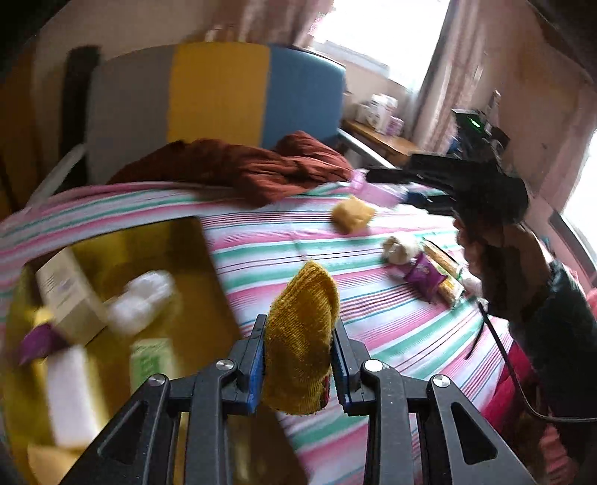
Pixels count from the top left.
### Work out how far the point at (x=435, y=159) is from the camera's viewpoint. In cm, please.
15.5

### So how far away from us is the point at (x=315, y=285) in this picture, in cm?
9.3

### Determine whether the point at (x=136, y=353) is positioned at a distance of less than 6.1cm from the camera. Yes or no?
No

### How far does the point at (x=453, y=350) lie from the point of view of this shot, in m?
0.251

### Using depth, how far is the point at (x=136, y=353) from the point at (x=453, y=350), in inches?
14.6

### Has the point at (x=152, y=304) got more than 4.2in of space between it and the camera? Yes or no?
Yes

